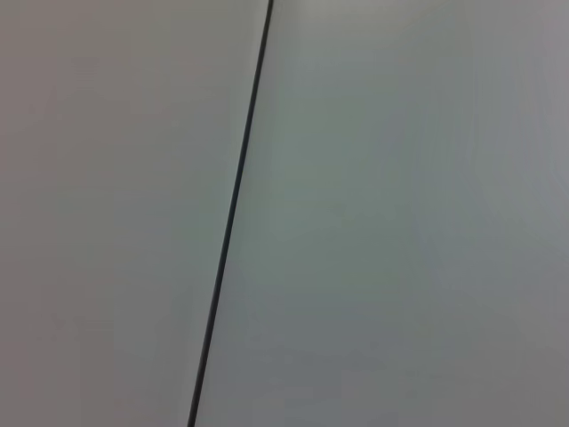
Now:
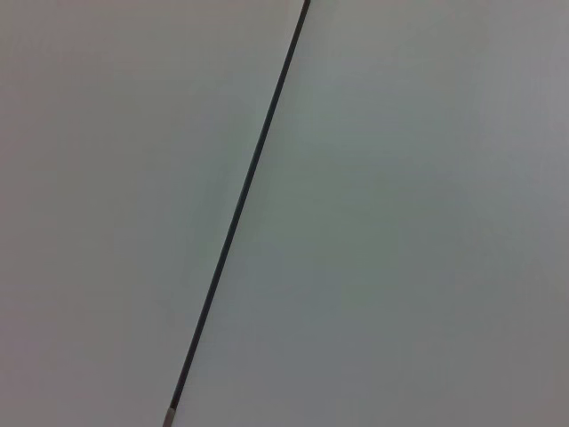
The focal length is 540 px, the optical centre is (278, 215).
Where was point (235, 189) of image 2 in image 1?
[192, 356]
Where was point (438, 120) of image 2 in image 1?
[388, 250]
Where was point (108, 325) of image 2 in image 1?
out of view
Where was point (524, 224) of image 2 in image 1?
[494, 345]
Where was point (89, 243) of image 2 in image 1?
out of view
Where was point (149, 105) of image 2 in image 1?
[93, 284]
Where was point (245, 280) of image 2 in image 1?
out of view
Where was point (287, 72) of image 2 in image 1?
[232, 224]
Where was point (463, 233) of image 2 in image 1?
[435, 365]
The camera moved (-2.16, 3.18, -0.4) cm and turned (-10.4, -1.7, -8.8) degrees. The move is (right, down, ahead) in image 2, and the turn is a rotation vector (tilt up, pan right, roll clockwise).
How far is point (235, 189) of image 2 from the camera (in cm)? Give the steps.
In image 1: (192, 356)
Lens distortion: small
Corrected for the turn = (192, 356) rotated by (10.4, 1.7, 8.8) degrees = (198, 242)
Disparity in y = 242 − 189 = 53 px
Pixels from centre = 242 − 215 = 27 px
Depth = (focal length × move down − pixels from centre × move ahead) ÷ disparity = (540 × 3.18 − 27 × (-0.4)) ÷ 53 = (1717.2 − (-10.8)) ÷ 53 = 1728 ÷ 53 = 32.6 cm
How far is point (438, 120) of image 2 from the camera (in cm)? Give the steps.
In image 1: (388, 250)
Lens distortion: small
Corrected for the turn = (388, 250) rotated by (10.4, 1.7, 8.8) degrees = (406, 170)
Disparity in y = 170 − 120 = 50 px
Pixels from centre = 170 − 215 = -45 px
Depth = (focal length × move down − pixels from centre × move ahead) ÷ disparity = (540 × 3.18 − (-45) × (-0.4)) ÷ 50 = (1717.2 − 18) ÷ 50 = 1699.2 ÷ 50 = 34.0 cm
